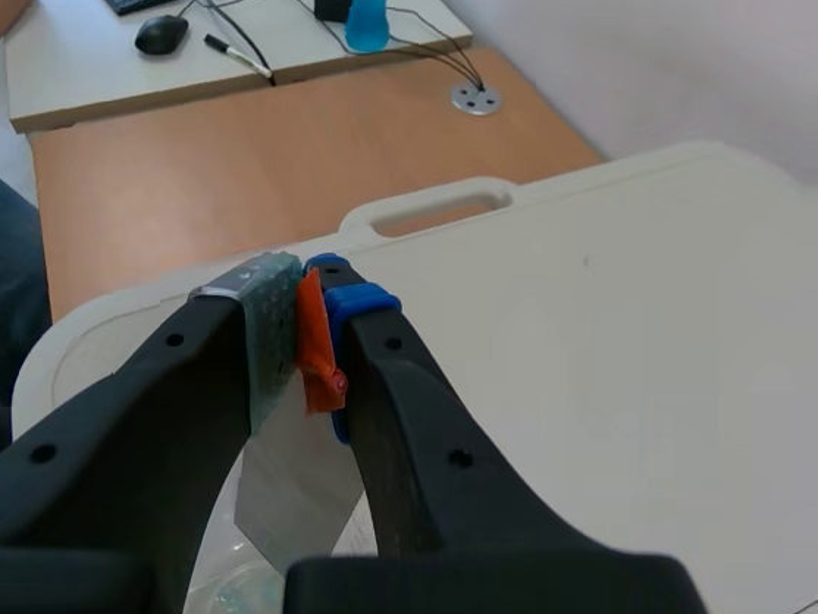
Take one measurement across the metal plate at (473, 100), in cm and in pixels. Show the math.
Physical span ≈ 6.8 cm
Edge pixels: (453, 99), (500, 99)
Apparent span = 500 − 453 = 47 px
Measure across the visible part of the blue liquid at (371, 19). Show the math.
Physical span ≈ 5.7 cm
Edge pixels: (348, 19), (386, 19)
Apparent span = 386 − 348 = 38 px
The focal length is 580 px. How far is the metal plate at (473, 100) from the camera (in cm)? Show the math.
Distance from the camera = focal length × physical span ÷ apparent span = 580 × 6.8 ÷ 47 = 83.9 cm
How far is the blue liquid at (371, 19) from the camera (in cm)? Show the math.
Distance from the camera = focal length × physical span ÷ apparent span = 580 × 5.7 ÷ 38 = 87.0 cm
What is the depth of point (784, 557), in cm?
25.9
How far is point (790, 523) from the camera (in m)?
0.269
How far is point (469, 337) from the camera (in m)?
0.324
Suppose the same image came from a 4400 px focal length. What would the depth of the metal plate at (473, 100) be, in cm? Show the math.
Distance from the camera = focal length × physical span ÷ apparent span = 4400 × 6.8 ÷ 47 = 636.6 cm
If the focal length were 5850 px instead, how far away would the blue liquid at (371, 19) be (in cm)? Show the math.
Distance from the camera = focal length × physical span ÷ apparent span = 5850 × 5.7 ÷ 38 = 877.5 cm
